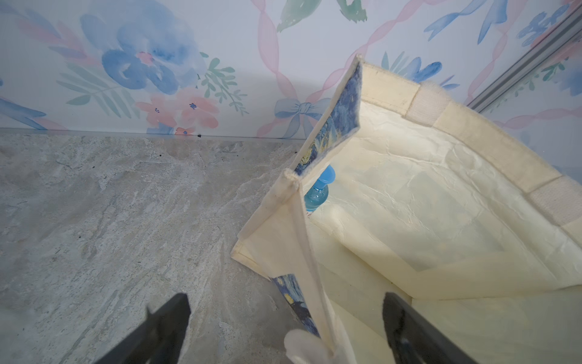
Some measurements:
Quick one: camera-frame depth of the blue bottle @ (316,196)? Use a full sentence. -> The depth of the blue bottle @ (316,196) is 28.6 cm.
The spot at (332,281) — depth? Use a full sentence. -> In camera coordinates, the spot at (332,281) has a depth of 37.1 cm.
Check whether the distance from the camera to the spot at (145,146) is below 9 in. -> No
